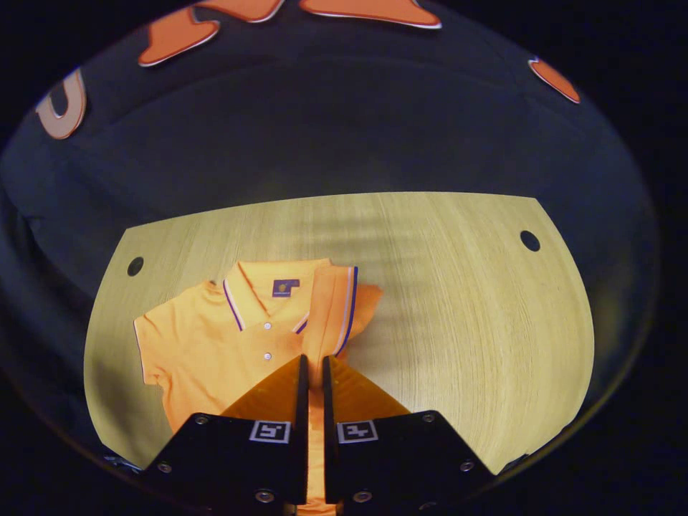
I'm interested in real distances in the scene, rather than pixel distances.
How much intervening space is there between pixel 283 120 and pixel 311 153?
7.6 cm

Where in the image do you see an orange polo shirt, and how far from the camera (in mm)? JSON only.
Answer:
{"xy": [208, 343], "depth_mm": 258}

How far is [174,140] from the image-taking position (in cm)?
22.8

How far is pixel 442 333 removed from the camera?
0.874 feet

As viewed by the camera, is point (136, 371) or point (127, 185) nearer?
point (136, 371)

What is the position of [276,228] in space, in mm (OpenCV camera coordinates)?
(-115, -59, 380)

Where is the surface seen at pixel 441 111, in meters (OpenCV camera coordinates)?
(0.138, -0.217, 0.225)

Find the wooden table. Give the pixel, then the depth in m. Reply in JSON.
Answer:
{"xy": [461, 300], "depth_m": 0.291}

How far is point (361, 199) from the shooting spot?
0.412 meters

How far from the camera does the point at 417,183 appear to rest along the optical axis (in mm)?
383

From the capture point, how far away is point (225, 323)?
0.276 meters

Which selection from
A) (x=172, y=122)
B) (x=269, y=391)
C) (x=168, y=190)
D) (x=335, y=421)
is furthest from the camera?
(x=168, y=190)

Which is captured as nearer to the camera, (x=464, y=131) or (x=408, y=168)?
(x=464, y=131)

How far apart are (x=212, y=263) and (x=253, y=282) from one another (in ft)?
0.314

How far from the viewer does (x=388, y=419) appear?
0.220 feet

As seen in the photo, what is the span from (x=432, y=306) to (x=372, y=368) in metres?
0.121

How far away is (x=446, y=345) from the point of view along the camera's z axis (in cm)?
25.7

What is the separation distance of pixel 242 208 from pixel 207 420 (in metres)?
0.436

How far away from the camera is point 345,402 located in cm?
8.8
